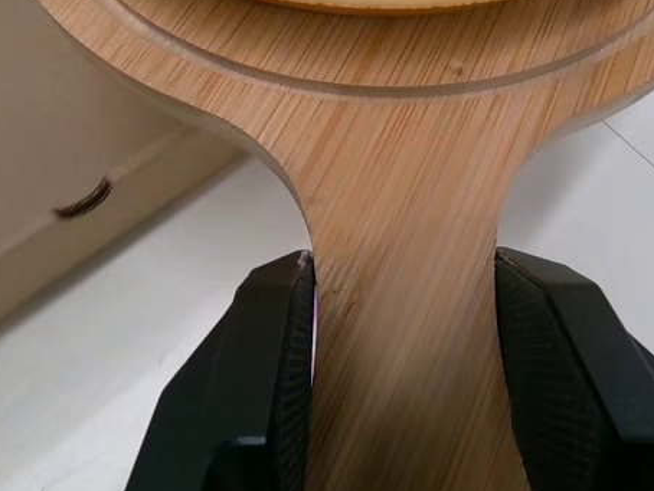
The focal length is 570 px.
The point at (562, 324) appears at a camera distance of 0.067 m.
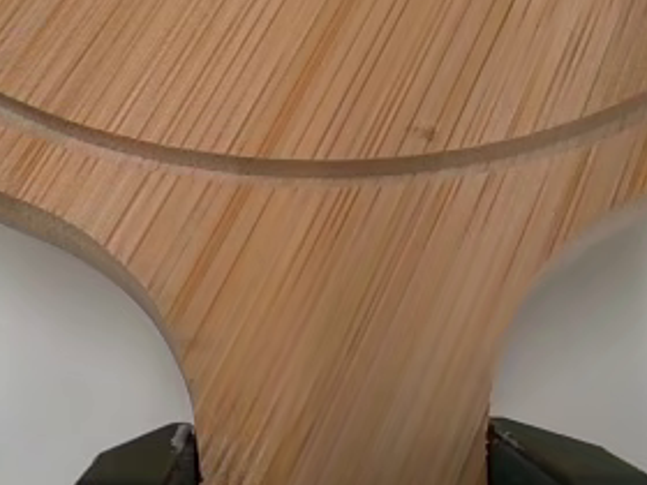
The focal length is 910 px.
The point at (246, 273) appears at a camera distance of 0.100 m.
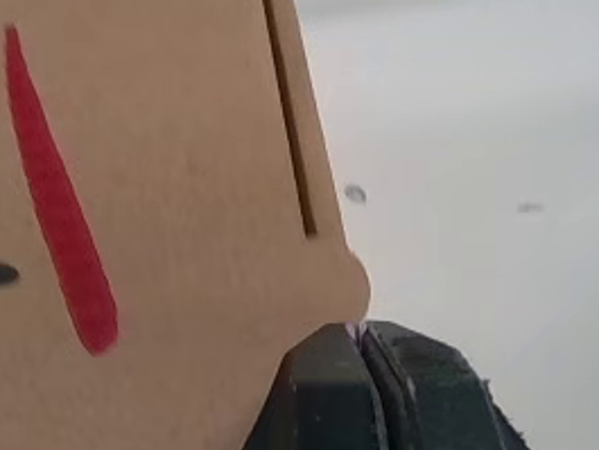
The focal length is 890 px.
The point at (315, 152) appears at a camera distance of 0.132 m.
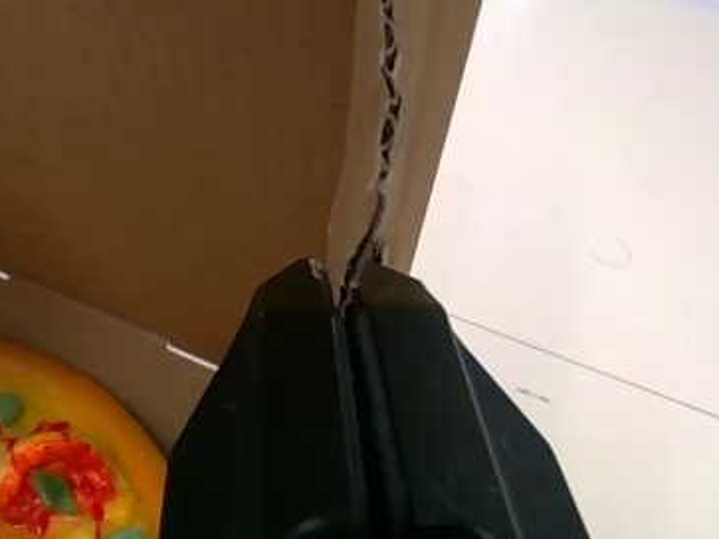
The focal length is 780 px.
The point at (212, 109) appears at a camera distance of 0.125 m.
